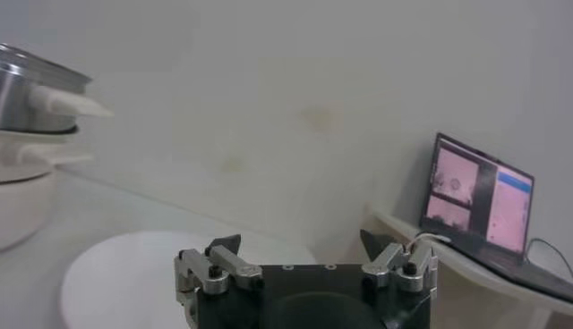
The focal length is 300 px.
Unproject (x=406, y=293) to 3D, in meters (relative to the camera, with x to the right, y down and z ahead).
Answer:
(0.059, 0.062, 0.146)

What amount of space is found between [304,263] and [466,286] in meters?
0.482

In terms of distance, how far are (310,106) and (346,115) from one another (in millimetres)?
95

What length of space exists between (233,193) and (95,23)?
1.546ft

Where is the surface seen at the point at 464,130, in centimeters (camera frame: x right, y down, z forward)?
(48.6, -10.8, 81.1)

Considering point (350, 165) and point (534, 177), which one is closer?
point (350, 165)

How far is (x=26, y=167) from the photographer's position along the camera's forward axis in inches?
12.59

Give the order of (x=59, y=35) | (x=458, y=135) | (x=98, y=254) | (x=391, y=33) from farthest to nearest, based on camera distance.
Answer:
(x=458, y=135)
(x=391, y=33)
(x=59, y=35)
(x=98, y=254)

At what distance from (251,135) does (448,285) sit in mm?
649

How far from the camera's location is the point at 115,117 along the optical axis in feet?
2.119

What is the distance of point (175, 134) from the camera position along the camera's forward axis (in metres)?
0.672

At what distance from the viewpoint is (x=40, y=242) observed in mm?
383

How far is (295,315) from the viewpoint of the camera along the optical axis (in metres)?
0.123

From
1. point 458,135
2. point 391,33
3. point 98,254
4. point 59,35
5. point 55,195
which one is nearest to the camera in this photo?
point 98,254

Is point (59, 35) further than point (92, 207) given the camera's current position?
Yes

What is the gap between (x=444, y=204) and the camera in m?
0.734

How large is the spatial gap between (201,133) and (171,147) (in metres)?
0.075

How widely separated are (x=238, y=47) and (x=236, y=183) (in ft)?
1.037

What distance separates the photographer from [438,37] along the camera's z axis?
0.753m

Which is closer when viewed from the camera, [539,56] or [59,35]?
[59,35]

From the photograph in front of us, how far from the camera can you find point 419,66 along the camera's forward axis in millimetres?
756

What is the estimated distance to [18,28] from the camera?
596 millimetres

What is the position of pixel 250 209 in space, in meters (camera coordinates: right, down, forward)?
(-0.095, 0.099, 0.733)
